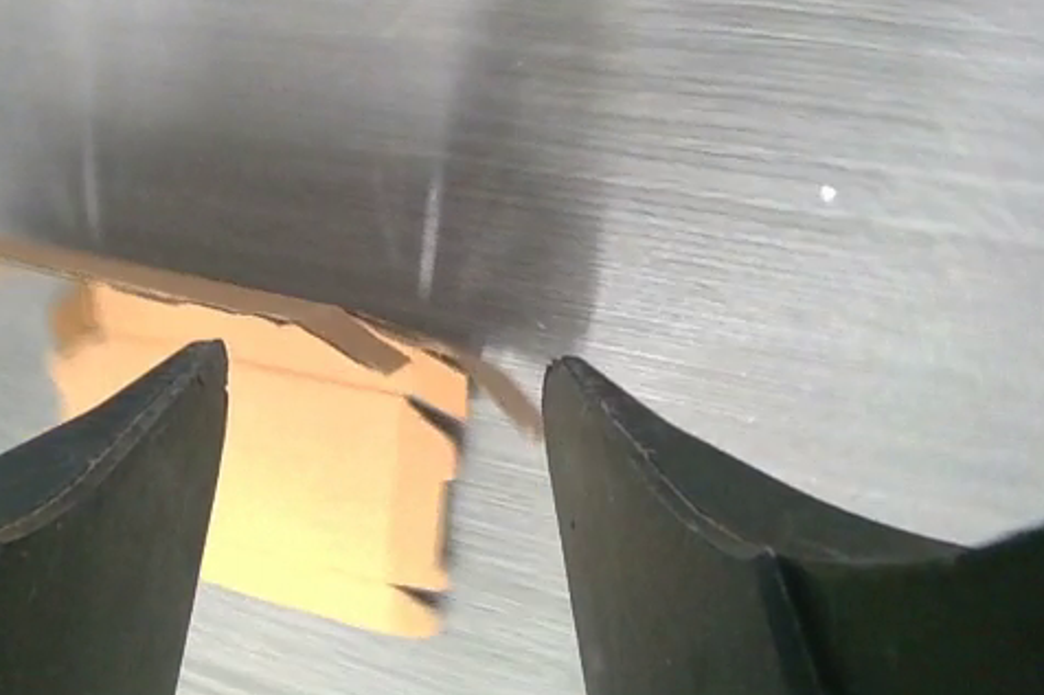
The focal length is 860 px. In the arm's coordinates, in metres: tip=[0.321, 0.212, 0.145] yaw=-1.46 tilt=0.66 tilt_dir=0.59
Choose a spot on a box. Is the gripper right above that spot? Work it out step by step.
Box: pixel (347, 408)
Going straight down, the gripper lands at: (528, 209)
Gap right in the picture: about -0.061 m
Gap up in the picture: about -0.079 m
Picture right, in the arm's axes = (cos(yaw), sin(yaw)) = (cos(-1.46), sin(-1.46)) = (0.111, -0.994)
Picture up, in the arm's axes = (-sin(yaw), cos(yaw)) = (0.994, 0.111)
Move = gap right * picture right + gap up * picture up = -0.061 * (0.111, -0.994) + (-0.079) * (0.994, 0.111) = (-0.085, 0.052) m
New position = tip + move = (0.321, 0.212) + (-0.085, 0.052) = (0.236, 0.264) m
Distance to move = sqrt((-0.085)^2 + 0.052^2) = 0.100 m
Lined up (within 0.02 m)? 0.100 >= 0.02, so no
